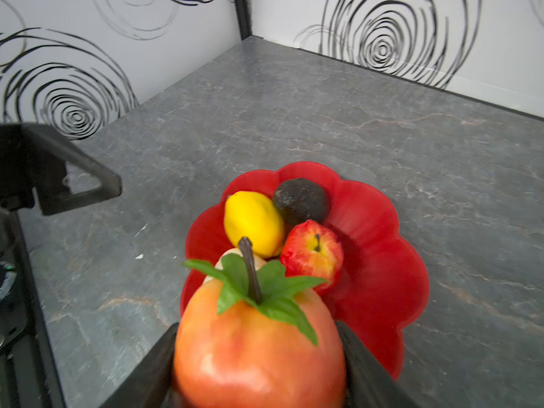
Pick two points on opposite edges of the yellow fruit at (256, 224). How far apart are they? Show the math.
Physical size ≈ 7.2 cm
Opposite edges: (224, 222), (284, 226)
Size in the image = √((284 − 224)² + (226 − 222)²) = 60 px
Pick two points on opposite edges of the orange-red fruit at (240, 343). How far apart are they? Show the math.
Physical size ≈ 5.3 cm
Opposite edges: (175, 343), (341, 343)
Size in the image = 341 − 175 = 166 px
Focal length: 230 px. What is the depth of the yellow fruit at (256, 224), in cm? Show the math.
Depth = focal length × physical size / size in the image = 230 × 7.2 / 60 = 27.6 cm
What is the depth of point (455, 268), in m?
0.262
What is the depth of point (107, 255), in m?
0.346
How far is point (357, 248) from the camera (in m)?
0.279
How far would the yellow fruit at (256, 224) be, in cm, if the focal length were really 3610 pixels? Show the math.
Depth = focal length × physical size / size in the image = 3610 × 7.2 / 60 = 433.2 cm
